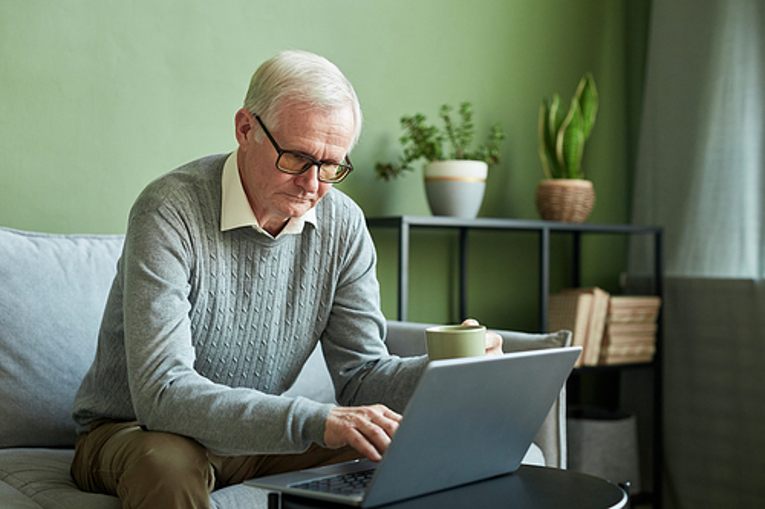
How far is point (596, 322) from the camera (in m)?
2.582
